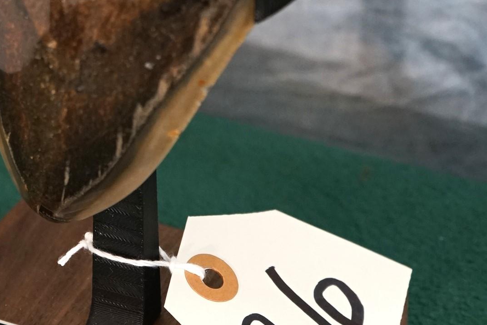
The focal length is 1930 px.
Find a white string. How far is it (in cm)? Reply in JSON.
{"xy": [132, 262], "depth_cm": 47.3}
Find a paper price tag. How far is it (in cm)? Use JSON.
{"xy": [294, 312], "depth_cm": 47.8}
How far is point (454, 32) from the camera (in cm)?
59.7
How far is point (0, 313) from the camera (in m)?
0.489
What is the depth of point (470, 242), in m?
0.560
